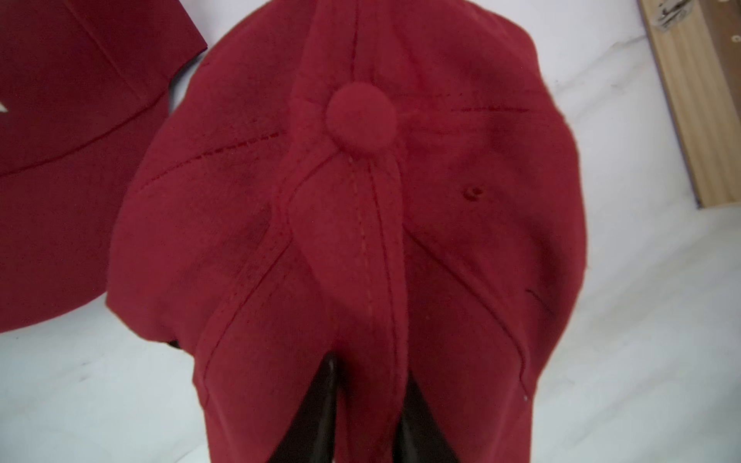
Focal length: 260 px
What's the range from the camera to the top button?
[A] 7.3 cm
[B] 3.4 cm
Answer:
A
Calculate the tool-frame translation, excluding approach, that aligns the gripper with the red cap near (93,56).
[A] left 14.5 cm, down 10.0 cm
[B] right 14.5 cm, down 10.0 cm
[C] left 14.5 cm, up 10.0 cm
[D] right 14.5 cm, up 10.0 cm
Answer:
C
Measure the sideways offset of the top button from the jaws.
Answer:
left 0.1 cm
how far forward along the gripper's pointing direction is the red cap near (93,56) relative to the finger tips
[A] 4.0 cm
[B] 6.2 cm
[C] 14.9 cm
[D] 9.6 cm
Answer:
D
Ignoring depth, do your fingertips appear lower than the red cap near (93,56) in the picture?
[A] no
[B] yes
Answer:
B
